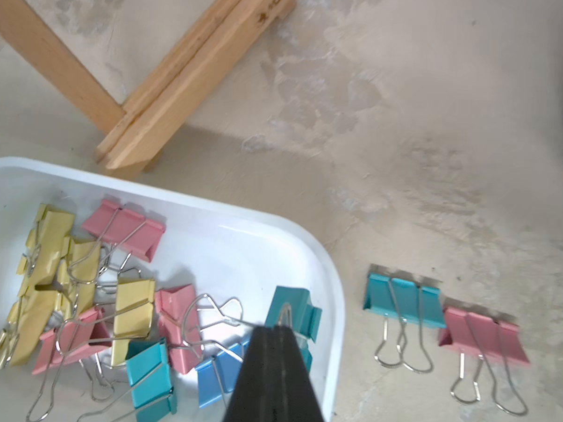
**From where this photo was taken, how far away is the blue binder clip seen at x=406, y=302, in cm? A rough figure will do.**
Roughly 22 cm from the viewpoint.

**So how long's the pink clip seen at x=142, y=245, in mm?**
My estimate is 54 mm.

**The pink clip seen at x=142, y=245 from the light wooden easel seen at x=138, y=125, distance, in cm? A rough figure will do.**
The distance is about 8 cm.

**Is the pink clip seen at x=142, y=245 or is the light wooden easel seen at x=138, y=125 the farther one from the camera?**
That would be the pink clip.

